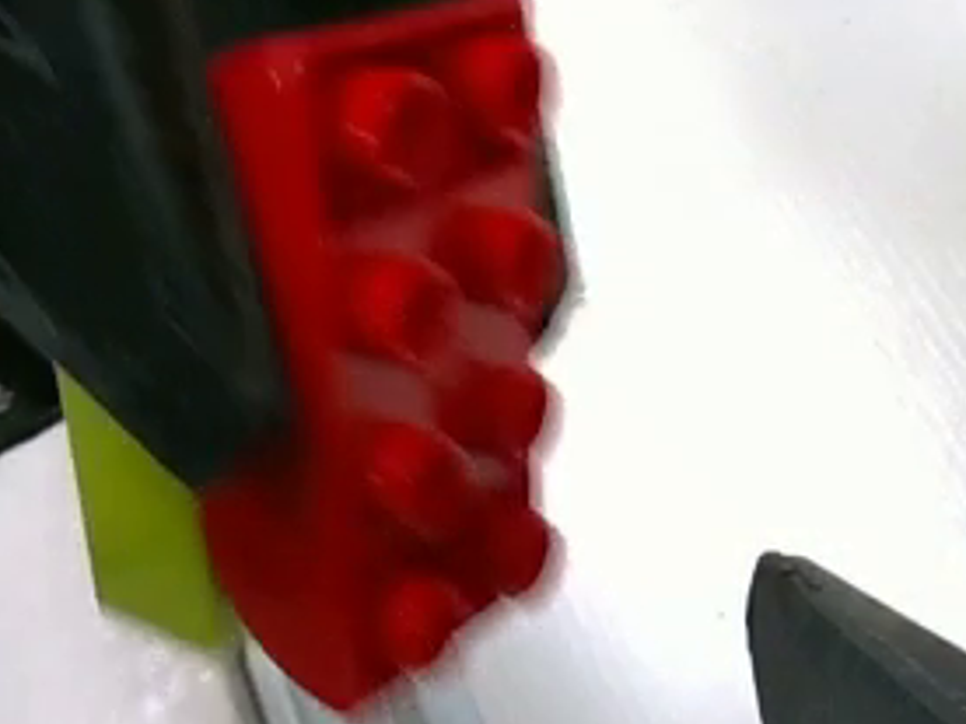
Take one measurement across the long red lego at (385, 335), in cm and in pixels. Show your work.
True size ≈ 6.0 cm
Edge pixels: (379, 694), (391, 16)
Apparent size = sqrt((391 - 379)^2 + (694 - 16)^2) = 678 px
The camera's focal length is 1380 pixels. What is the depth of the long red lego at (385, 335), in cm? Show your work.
Depth = focal length * true size / apparent size = 1380 * 6.0 / 678 = 12.2 cm
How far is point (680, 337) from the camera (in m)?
0.42
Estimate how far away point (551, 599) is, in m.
0.40
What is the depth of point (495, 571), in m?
0.13
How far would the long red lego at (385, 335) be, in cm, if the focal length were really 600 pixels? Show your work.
Depth = focal length * true size / apparent size = 600 * 6.0 / 678 = 5.3 cm
